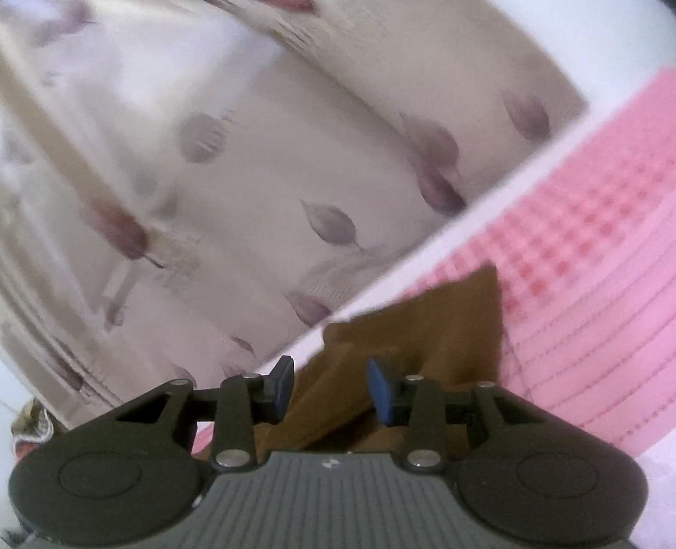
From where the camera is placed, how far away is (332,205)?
17.61 inches

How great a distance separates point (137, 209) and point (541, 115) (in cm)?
62.6

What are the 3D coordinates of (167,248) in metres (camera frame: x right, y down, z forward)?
(-0.277, -0.045, 0.481)

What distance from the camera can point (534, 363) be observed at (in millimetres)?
178

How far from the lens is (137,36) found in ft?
1.096

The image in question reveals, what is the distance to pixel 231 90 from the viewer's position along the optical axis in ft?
1.240

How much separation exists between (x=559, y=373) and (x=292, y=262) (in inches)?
15.87

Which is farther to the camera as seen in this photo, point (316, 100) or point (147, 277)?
point (147, 277)

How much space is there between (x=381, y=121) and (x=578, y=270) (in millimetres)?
294

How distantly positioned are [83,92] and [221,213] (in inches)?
14.68

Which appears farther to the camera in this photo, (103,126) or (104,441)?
(103,126)

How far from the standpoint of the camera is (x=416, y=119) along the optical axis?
34.1cm

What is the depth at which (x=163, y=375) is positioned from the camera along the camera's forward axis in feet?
2.206

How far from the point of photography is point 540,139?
0.359 metres

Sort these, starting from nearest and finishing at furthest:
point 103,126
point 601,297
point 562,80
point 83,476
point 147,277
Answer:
point 83,476 → point 601,297 → point 562,80 → point 103,126 → point 147,277

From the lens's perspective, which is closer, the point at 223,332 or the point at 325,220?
the point at 325,220

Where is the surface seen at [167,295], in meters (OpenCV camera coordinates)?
(-0.322, 0.038, 0.559)

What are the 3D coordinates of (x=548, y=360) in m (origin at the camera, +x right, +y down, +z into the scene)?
(0.133, 0.053, 0.170)

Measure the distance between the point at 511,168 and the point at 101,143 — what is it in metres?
0.637

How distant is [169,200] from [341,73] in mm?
326

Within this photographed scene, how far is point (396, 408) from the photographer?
88mm

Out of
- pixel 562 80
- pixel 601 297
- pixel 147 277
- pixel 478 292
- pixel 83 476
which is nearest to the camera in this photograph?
pixel 83 476

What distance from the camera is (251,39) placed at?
340mm
